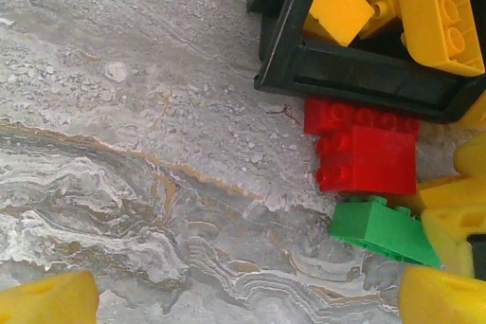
Moving the black bin at [350, 83] away from the photo's centre by pulling: which side is the puller on, left or right?
A: left
B: right
B
If this photo were mirrored left to right, would the red bricks at [364, 145] end up on the right half?
A: yes
B: no
B
In the picture, is moving to the black bin at [350, 83] from the centre a move away from or towards the right edge?
A: away from
B: towards
B
